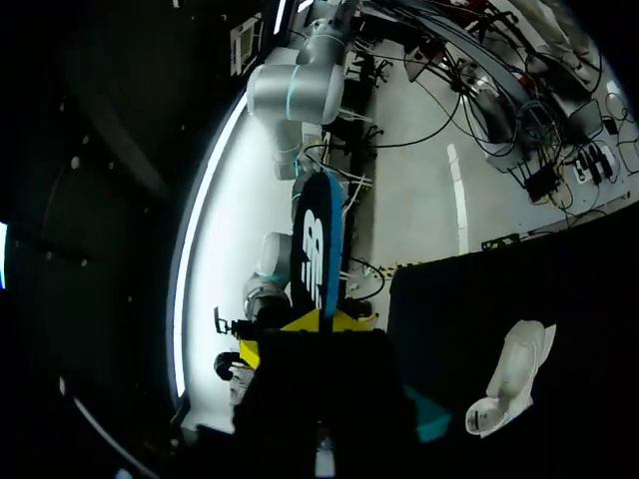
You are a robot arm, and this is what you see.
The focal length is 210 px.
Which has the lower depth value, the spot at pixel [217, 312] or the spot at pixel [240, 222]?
The spot at pixel [217, 312], by the look of it.
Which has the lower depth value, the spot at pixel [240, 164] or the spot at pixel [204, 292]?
The spot at pixel [204, 292], by the look of it.
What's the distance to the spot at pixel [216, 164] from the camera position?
Roughly 9.9 feet.
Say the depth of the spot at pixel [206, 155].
I'd estimate 9.2 feet.
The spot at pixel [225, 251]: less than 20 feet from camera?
yes
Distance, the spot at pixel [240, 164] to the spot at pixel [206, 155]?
Around 2.1 feet, point to point.
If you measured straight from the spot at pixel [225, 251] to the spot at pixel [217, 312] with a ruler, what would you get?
Straight line: 3.5 feet.
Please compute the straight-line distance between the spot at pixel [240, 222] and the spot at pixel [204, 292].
Close to 4.1 feet.
